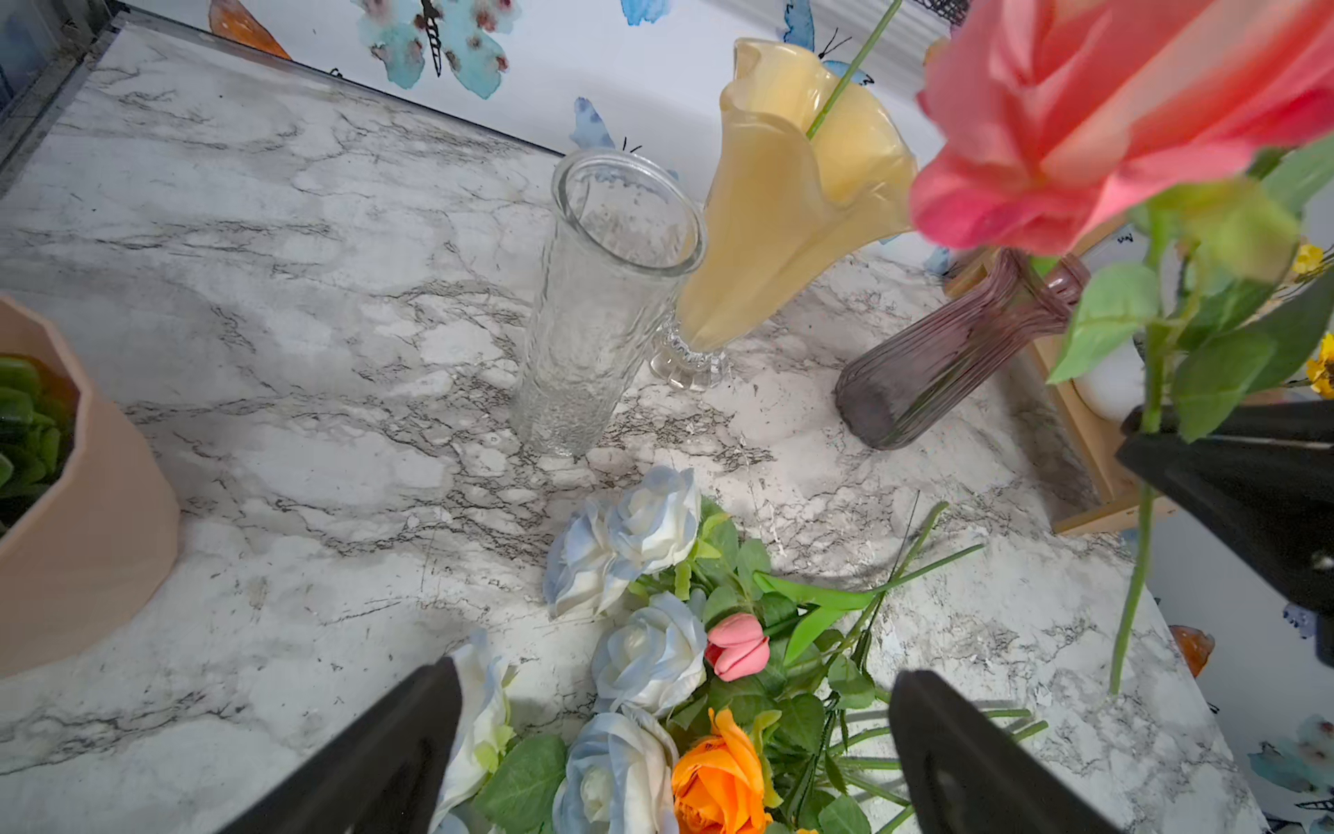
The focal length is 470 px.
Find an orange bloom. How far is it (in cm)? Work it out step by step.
Position in the image: (720, 774)
Edge pixels: (672, 779), (762, 768)
Apparent span = sqrt((762 - 672)**2 + (779 - 768)**2) = 91 px
True span ~ 4.4 cm
Depth = focal length * true span / apparent span = 470 * 4.4 / 91 = 22.7 cm
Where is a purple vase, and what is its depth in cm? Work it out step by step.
Position in the image: (919, 372)
Edge pixels: (938, 309), (989, 376)
Apparent span = sqrt((989 - 938)**2 + (376 - 309)**2) = 84 px
True span ~ 6.8 cm
Depth = focal length * true span / apparent span = 470 * 6.8 / 84 = 38.0 cm
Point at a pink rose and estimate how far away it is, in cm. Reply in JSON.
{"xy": [738, 644], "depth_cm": 28.4}
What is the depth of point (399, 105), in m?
0.46
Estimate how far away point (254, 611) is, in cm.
25.7
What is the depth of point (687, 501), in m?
0.30
